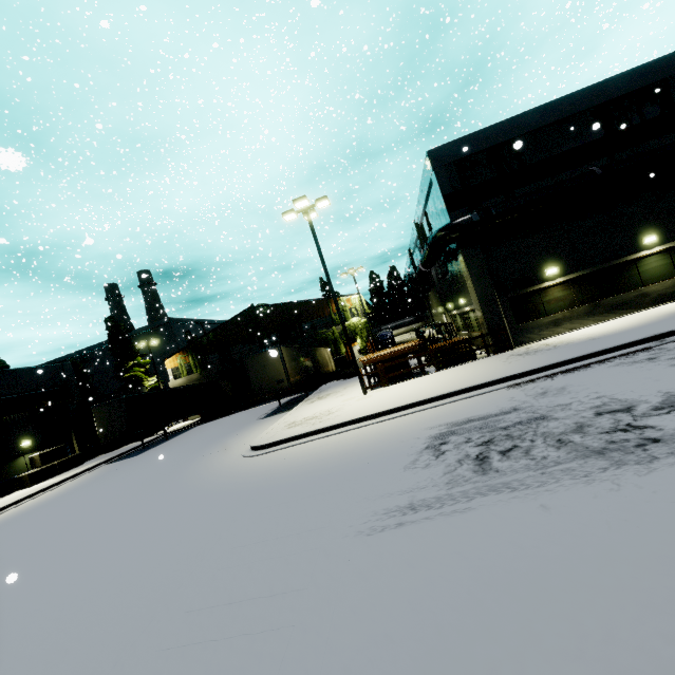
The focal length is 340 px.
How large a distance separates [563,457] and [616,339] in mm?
8470

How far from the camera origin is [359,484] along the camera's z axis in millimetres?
7178

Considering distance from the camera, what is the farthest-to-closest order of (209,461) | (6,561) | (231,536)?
(209,461) → (6,561) → (231,536)

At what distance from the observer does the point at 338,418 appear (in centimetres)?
1308

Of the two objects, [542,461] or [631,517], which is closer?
[631,517]

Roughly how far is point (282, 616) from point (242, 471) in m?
7.39

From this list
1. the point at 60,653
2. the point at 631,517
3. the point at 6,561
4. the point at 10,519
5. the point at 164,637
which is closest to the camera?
the point at 631,517

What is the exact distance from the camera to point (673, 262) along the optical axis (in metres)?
16.1

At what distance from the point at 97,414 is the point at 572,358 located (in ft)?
92.1

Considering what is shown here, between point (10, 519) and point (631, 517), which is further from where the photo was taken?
point (10, 519)

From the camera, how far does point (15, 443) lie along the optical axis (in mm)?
23230

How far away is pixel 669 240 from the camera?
52.6 feet

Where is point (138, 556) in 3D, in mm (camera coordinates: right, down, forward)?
(-4176, 4604, 7101)

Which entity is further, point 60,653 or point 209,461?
point 209,461

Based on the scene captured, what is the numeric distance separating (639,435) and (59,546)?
45.5ft

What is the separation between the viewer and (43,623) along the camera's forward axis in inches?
222

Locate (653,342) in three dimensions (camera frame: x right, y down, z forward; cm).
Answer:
(977, 17, 1048)

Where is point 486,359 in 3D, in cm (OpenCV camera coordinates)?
(691, 104, 1569)

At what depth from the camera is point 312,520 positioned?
20.5 ft

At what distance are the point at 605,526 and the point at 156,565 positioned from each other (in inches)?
289

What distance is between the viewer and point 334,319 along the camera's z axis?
1430 inches

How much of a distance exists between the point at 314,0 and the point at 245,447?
14225 mm

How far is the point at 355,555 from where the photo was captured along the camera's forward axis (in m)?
4.82
